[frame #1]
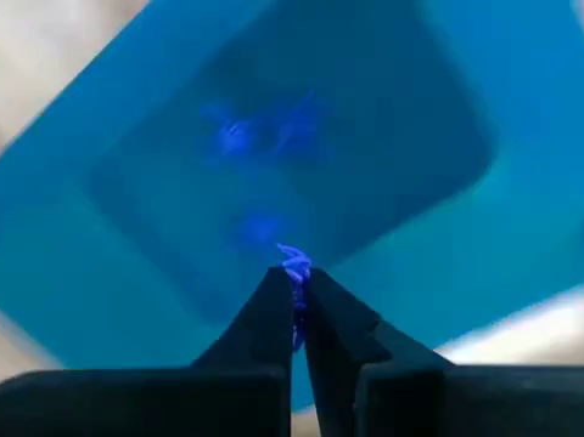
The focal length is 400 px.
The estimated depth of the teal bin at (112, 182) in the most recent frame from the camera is 0.177m.
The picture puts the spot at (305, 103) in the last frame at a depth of 0.158m.
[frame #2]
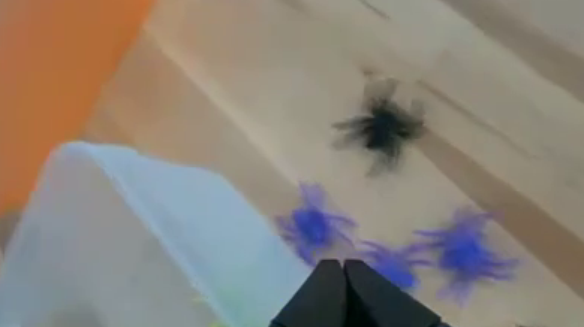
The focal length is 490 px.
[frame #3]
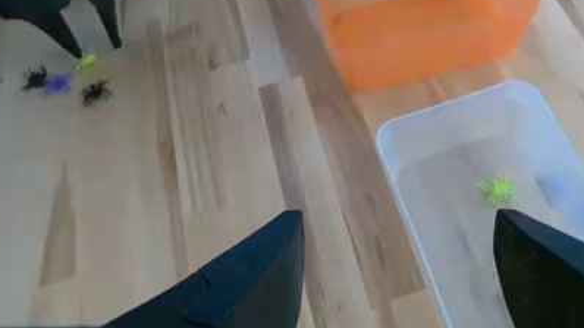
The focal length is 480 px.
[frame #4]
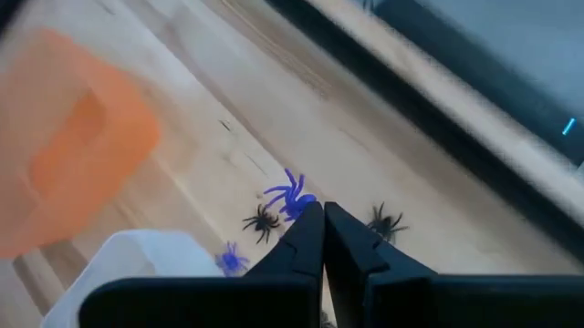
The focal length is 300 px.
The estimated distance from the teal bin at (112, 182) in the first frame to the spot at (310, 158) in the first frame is 0.091m.
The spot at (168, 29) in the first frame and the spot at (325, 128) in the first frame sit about 0.073m from each other.
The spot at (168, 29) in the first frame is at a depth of 0.149m.
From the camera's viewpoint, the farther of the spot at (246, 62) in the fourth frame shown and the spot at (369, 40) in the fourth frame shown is the spot at (246, 62) in the fourth frame shown.
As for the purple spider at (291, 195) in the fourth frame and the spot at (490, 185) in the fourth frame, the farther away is the purple spider at (291, 195) in the fourth frame.
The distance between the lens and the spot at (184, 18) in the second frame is 0.229m.
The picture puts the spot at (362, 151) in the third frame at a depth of 0.413m.
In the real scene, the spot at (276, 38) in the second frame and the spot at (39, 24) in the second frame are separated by 0.101m, point to point.
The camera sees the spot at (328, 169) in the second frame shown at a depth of 0.188m.
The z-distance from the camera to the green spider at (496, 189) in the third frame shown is 0.366m.
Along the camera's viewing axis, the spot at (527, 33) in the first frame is 0.145m out.
